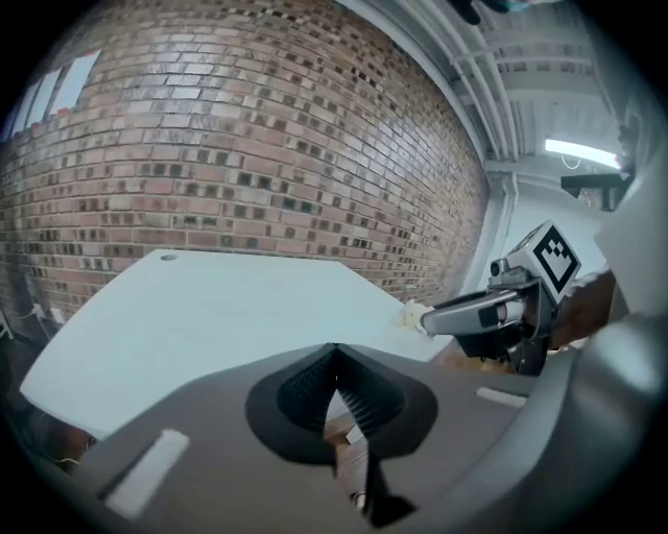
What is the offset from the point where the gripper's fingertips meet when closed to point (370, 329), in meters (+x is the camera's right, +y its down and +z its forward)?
(0.073, 0.086, 0.217)

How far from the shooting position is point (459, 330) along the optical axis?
0.13 metres

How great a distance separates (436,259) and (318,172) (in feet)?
4.71

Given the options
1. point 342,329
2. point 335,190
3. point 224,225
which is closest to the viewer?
point 342,329

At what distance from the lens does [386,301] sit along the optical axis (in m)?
0.47

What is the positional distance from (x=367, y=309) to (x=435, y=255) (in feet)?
4.53

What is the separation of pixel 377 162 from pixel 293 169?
0.46m

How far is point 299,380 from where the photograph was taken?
0.06 meters

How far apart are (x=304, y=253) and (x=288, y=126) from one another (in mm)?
553

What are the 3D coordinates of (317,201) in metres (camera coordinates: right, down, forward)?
(-0.069, -0.287, 0.669)

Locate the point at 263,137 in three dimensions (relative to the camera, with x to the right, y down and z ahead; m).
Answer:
(-0.263, -0.487, 0.465)

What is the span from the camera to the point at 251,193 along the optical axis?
1.724 feet

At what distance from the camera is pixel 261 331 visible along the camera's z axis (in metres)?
0.24

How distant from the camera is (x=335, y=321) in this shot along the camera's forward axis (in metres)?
0.33

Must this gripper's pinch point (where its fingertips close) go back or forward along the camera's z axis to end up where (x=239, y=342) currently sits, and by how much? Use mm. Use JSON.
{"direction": "forward", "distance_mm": 97}

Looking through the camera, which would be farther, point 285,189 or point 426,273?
point 426,273

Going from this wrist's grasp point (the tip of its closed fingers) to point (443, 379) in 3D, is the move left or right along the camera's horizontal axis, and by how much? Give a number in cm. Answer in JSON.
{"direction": "right", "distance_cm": 3.8}

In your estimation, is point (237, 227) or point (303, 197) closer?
point (237, 227)

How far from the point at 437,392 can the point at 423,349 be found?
0.31 m

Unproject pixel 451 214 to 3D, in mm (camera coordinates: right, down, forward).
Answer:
(1209, -531, 1346)

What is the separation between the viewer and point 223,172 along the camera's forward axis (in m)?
0.45

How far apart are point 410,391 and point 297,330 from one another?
258mm

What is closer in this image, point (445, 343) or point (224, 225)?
point (445, 343)

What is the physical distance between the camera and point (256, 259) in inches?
22.32

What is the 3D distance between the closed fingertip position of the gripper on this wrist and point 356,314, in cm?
27.4

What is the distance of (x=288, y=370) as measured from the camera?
2.50 inches

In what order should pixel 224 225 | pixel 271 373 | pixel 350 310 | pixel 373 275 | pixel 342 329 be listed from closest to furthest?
pixel 271 373 < pixel 342 329 < pixel 350 310 < pixel 224 225 < pixel 373 275
